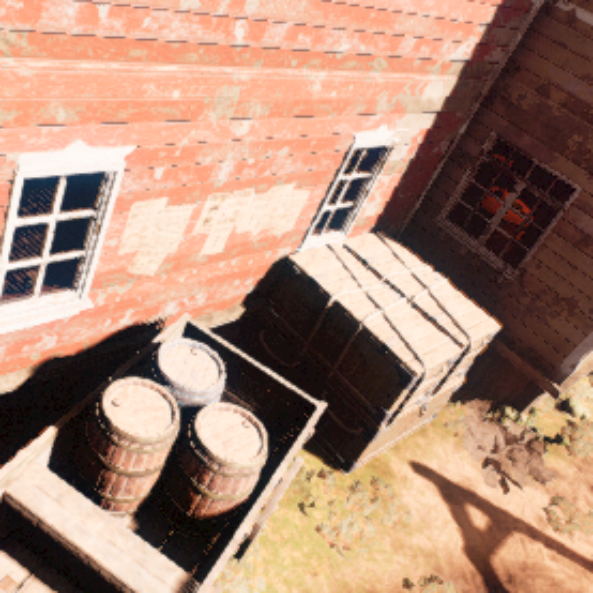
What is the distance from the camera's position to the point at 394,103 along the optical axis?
7.70 metres

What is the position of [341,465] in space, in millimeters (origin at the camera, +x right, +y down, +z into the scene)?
(487, 2025, 8256)

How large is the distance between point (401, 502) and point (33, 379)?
4552 millimetres

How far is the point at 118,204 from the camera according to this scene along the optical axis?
5.57 m

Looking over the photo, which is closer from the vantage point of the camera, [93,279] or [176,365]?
[176,365]

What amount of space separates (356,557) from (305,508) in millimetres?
732

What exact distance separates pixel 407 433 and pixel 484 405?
133cm

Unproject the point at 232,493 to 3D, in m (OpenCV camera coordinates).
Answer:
(-0.51, 1.50, 5.17)

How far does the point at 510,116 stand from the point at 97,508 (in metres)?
7.45

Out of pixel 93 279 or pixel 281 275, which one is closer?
pixel 93 279

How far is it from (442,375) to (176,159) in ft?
14.6

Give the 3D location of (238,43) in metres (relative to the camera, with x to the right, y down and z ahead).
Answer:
(-0.48, -1.97, 5.35)

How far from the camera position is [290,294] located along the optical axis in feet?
27.0

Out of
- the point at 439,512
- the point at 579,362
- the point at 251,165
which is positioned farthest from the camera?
the point at 579,362

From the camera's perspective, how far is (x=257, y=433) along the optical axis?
17.7ft

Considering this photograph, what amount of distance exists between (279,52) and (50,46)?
2.17m

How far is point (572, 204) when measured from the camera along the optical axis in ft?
30.4

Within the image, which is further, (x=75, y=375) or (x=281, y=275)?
(x=281, y=275)

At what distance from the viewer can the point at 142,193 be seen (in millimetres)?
5705

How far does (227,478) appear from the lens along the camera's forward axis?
5062 millimetres

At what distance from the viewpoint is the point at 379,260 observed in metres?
8.93

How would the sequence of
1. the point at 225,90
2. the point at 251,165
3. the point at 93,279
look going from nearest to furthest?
the point at 225,90
the point at 93,279
the point at 251,165

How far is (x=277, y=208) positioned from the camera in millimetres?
7335
